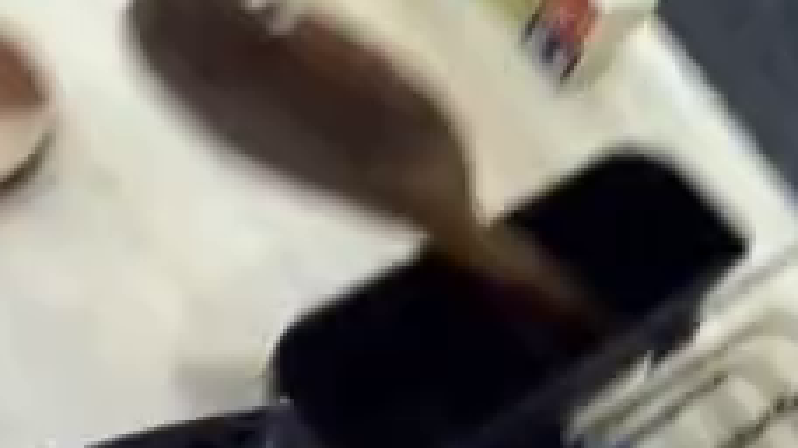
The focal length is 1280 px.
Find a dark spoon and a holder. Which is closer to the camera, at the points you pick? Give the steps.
Dark spoon: at (316, 106), depth ≈ 27.4 cm
Holder: at (488, 337), depth ≈ 38.1 cm
Comparison: 27.4 < 38.1
Closer to the camera: dark spoon
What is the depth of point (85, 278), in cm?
44.5
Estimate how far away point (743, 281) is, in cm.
55.0
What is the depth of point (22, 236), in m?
0.443
